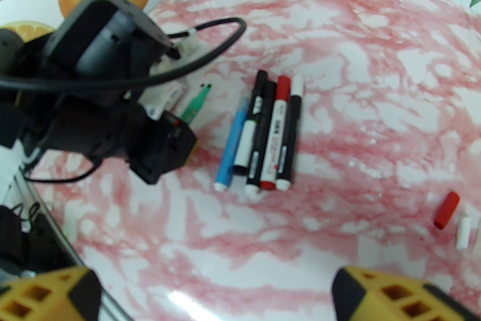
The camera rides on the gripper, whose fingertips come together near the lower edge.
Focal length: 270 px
(1) How much do I need to move up or down, in my own frame, to center the gripper on the white cap at (297,84)? Tell me briefly.
Solution: About 0.8 in up.
(2) Measure how far the short red cylindrical plastic cap at (442,214) is from the gripper's fingertips. Tell me briefly.
Solution: Approximately 9.3 in.
(3) For the next grasp on the white cap at (297,84), shift left or shift right? Tell me briefly.
Solution: Easy: right.
